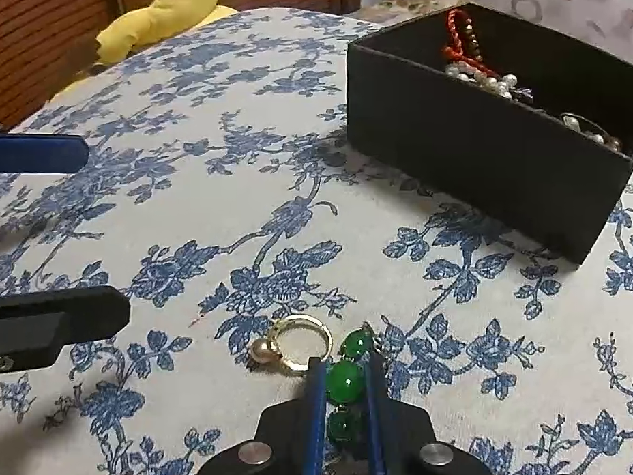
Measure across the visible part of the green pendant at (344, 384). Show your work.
True size ≈ 1.3 cm
Edge pixels: (344, 360), (344, 405)
Size in pixels = 405 − 360 = 45 px
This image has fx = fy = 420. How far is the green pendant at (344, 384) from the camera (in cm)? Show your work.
Distance from the camera = focal length × true size ÷ size in pixels = 420 × 1.3 ÷ 45 = 12.1 cm
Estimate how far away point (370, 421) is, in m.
0.092
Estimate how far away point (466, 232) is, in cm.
17.3
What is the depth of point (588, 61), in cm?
19.9
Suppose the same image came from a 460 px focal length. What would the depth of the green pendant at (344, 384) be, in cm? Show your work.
Distance from the camera = focal length × true size ÷ size in pixels = 460 × 1.3 ÷ 45 = 13.3 cm
